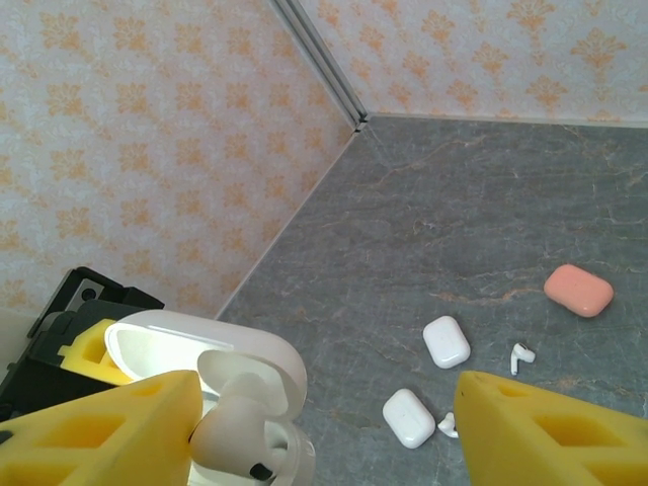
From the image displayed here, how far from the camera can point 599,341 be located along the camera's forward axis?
392 mm

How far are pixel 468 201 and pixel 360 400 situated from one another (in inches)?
12.54

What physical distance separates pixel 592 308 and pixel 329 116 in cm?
66.3

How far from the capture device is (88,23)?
0.581 metres

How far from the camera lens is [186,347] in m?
0.099

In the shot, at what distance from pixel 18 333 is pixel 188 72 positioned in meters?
0.632

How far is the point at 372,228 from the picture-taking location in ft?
2.172

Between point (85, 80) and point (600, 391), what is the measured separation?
0.769m

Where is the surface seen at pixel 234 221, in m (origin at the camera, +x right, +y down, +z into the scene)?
(-0.193, -0.038, 0.815)

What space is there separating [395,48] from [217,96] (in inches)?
13.10

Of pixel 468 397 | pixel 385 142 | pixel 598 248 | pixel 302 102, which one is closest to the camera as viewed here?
pixel 468 397

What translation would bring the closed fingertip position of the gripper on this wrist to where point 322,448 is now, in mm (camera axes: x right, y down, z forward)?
(-7, 223, 394)

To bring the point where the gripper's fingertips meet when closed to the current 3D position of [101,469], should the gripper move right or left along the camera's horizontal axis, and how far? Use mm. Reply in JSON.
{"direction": "left", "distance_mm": 32}

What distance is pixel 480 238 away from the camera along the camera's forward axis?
0.537m

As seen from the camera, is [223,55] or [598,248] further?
[223,55]

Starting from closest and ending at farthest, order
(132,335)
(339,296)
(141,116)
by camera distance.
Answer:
(132,335) → (339,296) → (141,116)

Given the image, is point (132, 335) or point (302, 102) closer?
point (132, 335)

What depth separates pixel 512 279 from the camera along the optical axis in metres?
0.477

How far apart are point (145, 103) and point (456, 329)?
0.596 m

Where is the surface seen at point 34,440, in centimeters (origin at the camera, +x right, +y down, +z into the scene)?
(-4.6, 3.2, 6.1)

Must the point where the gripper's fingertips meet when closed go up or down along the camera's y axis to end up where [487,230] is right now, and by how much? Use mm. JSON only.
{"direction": "up", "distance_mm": 48}

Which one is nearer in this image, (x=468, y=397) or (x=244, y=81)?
(x=468, y=397)

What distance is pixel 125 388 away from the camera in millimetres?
79

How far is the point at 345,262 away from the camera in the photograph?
65.1 centimetres

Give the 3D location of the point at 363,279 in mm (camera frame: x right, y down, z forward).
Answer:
(55, 62, 607)

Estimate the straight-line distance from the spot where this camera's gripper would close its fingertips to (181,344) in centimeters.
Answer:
3.9

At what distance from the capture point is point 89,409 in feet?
0.232
